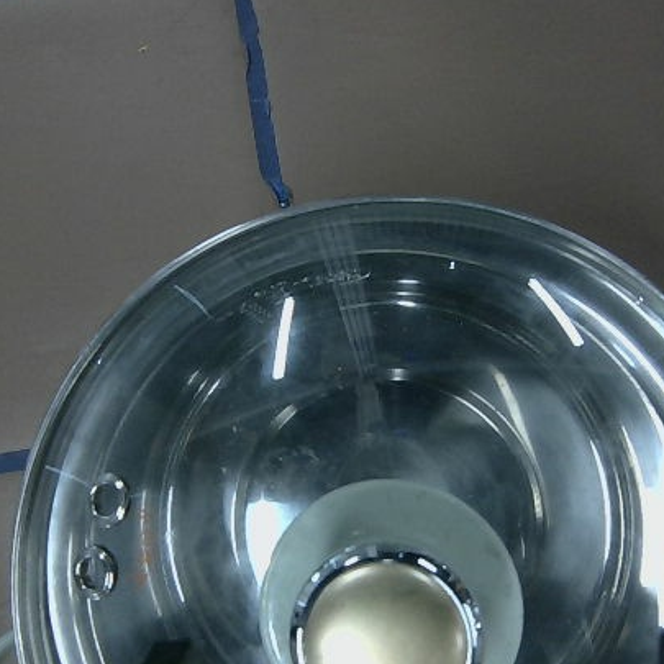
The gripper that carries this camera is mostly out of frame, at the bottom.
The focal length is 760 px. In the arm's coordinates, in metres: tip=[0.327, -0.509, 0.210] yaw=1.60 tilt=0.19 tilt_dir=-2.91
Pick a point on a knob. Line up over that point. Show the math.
Knob: at (384, 641)
Spot straight below the gripper: (418, 636)
Gap right in the picture ≈ -0.008 m
Gap up in the picture ≈ -0.002 m
Picture right, in the arm's axes = (cos(yaw), sin(yaw)) = (cos(1.60), sin(1.60)) = (-0.029, 1.000)
Picture up, in the arm's axes = (-sin(yaw), cos(yaw)) = (-1.000, -0.029)
Move = gap right × picture right + gap up × picture up = -0.008 × (-0.029, 1.000) + (-0.002) × (-1.000, -0.029) = (0.002, -0.008) m
New position = tip + move = (0.327, -0.509) + (0.002, -0.008) = (0.329, -0.517) m
Distance to move = √(0.002² + (-0.008)²) = 0.008 m
Lined up before moving (within 0.02 m)? 0.008 < 0.02, so yes
